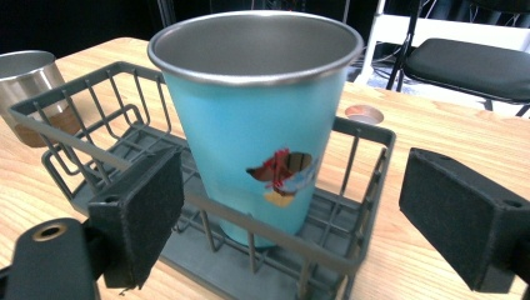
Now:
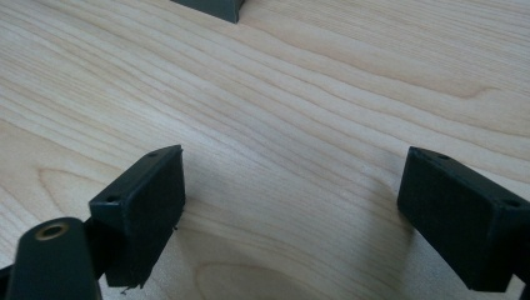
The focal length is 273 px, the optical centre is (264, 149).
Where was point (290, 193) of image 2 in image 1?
out of view
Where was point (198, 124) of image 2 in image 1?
out of view
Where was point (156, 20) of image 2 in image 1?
out of view
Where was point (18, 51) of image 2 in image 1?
out of view
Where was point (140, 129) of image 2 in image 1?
out of view
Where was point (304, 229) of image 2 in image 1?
out of view
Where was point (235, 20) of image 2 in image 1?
out of view
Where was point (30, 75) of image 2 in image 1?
out of view
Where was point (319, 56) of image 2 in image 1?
out of view
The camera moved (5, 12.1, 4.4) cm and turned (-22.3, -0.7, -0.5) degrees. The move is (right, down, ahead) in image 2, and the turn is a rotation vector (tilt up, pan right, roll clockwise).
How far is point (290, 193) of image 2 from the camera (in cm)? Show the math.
Same point in image 1: out of view, so can't triangulate
Depth by eye ≈ 10.4 cm
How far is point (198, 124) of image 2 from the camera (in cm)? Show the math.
Same point in image 1: out of view, so can't triangulate
Depth by eye ≈ 11.9 cm
